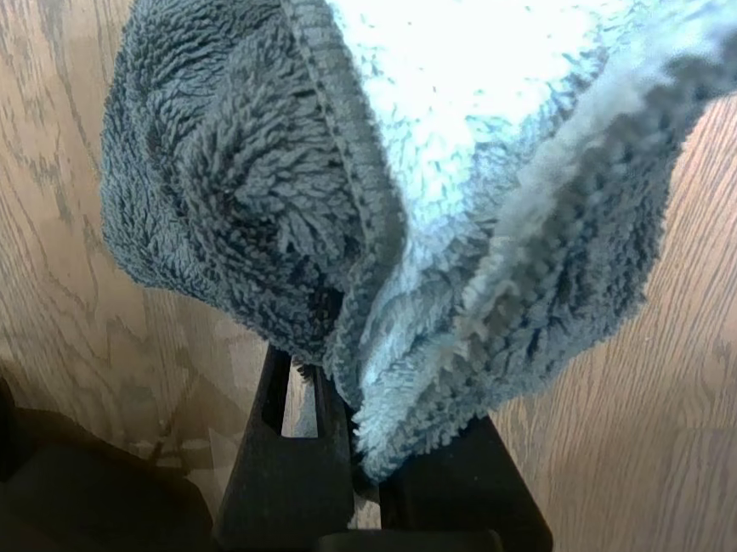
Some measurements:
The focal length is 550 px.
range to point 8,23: 38.1 centimeters
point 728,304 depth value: 54.5 centimeters
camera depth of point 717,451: 59.9 centimeters
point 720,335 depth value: 55.7 centimeters
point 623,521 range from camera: 62.8 centimeters
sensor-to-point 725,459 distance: 60.2 centimeters
